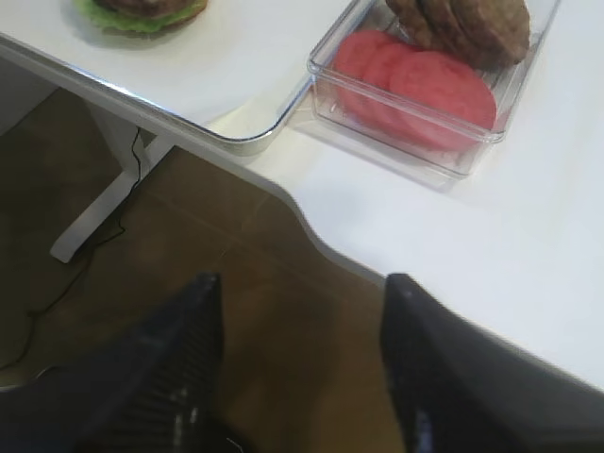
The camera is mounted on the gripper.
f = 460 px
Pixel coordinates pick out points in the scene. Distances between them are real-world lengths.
Find the distance between point 584,228 and point 277,287.
Answer:
Around 83.2 centimetres, point to point.
Which is the closer of the two, point 451,266 or point 318,436?
Answer:
Point 451,266 is closer.
Distance of point 518,303 from the lens?
Answer:
Its depth is about 27.2 centimetres.
I need to know if point 96,317 is closer than 50 centimetres to the camera. Return a boolean.
Answer:
False
